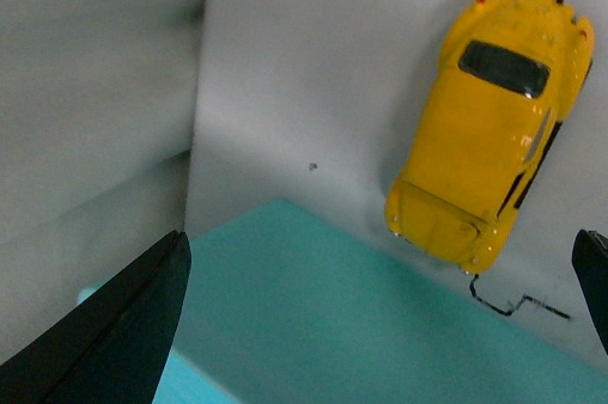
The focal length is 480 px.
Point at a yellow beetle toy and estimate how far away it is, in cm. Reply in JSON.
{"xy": [492, 127], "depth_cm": 14.4}
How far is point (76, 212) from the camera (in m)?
0.222
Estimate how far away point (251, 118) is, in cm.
23.6
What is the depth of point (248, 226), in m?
0.217
